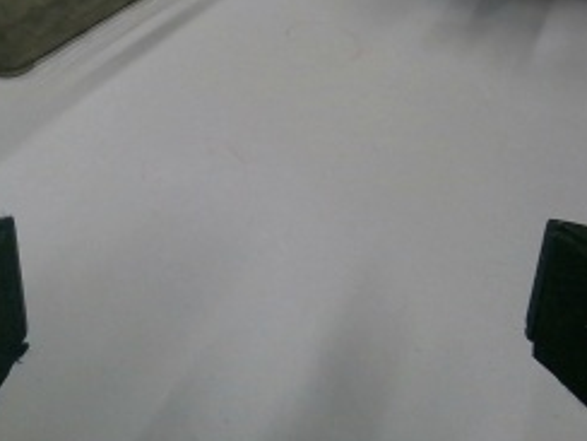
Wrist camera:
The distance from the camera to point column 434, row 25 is 30.8 centimetres.
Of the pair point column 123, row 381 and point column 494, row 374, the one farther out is point column 494, row 374.
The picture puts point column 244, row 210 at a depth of 18.7 centimetres.
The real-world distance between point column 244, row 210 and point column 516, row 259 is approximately 10.0 centimetres.
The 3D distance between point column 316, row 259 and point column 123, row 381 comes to 7.4 centimetres.
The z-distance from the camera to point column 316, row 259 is 18.0 centimetres.
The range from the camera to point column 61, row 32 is 22.0 centimetres.
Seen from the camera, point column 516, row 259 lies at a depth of 20.0 centimetres.
